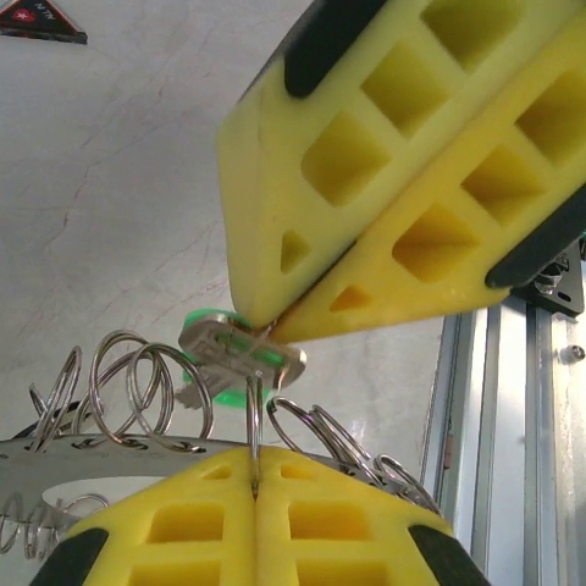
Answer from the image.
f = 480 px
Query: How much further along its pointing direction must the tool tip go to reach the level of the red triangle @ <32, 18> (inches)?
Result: 13.2 in
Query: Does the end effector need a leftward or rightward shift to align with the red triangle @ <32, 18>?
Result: left
